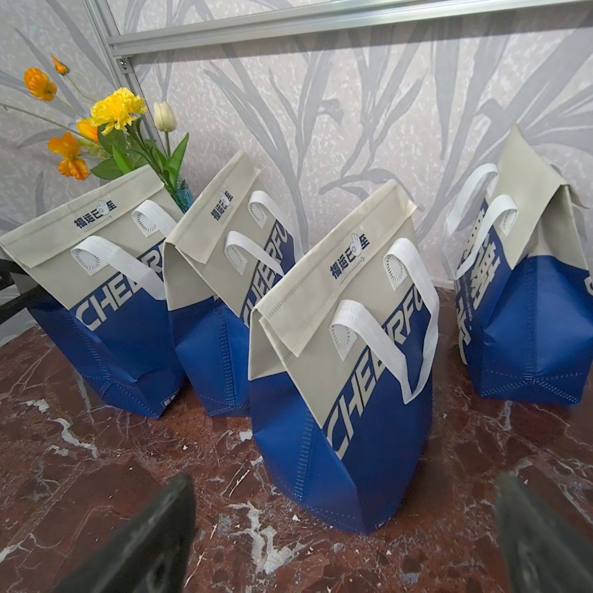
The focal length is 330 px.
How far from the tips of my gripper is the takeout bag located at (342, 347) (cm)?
15.1 cm.
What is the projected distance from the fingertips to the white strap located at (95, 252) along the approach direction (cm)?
28.3 cm.
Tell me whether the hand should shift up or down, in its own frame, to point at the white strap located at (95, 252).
Down.
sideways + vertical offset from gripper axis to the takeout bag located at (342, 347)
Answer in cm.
0.2 cm to the left, then 5.1 cm down.
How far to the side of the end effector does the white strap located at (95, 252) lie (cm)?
27.4 cm to the left.
